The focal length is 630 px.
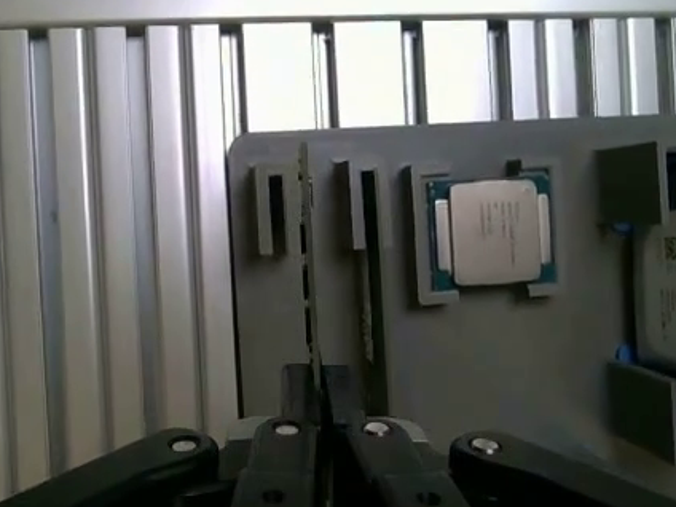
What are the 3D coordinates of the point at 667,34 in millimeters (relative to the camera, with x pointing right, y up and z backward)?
(153, 103, -303)

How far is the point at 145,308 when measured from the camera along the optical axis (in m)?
0.257

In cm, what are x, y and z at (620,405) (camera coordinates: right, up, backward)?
(12.0, -6.5, -28.5)

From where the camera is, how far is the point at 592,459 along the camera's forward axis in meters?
0.287

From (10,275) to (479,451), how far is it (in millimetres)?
210

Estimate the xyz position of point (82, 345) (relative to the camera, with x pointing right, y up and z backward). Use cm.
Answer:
(-10.6, -3.8, -25.2)

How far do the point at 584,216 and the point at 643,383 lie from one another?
72mm

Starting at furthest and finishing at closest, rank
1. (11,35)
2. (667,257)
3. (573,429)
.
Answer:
1. (573,429)
2. (667,257)
3. (11,35)

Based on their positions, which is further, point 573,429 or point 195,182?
point 573,429

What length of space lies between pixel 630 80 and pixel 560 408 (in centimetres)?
15.2

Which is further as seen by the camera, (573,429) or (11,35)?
(573,429)

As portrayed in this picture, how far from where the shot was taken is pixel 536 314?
0.924 feet

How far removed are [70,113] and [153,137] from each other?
0.117ft

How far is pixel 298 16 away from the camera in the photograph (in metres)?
0.265

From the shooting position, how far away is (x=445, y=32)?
10.93 inches

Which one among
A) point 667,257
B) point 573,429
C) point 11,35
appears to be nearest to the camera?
point 11,35

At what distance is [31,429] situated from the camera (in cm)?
24.8

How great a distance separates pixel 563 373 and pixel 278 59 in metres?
0.183

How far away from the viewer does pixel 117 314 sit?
0.254 meters

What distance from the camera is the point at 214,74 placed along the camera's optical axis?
258 millimetres

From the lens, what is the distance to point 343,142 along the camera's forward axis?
0.263 m

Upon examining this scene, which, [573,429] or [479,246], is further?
[573,429]

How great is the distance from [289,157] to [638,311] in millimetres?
161
